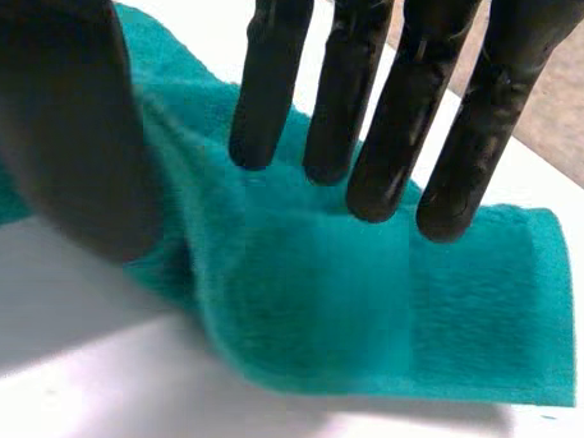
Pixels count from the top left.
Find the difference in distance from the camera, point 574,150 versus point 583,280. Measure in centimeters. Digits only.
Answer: 13.5
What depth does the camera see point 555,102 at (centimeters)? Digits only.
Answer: 60.6
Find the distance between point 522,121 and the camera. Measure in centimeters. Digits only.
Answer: 63.2
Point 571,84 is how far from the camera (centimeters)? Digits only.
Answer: 59.2
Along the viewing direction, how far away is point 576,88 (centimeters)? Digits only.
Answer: 59.0
